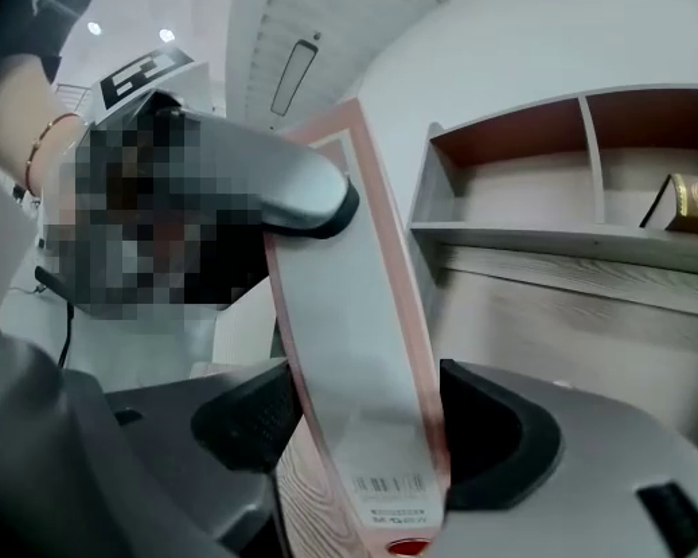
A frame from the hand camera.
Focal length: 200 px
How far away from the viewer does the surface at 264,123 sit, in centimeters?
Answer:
265.7cm.
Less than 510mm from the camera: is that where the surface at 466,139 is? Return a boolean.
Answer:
True
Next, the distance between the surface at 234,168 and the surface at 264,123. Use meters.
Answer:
3.783m.
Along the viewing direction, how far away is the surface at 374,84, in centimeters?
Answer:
104.7cm.
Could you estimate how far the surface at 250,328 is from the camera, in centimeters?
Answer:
89.5cm.
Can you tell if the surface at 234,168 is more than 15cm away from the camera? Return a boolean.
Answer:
False
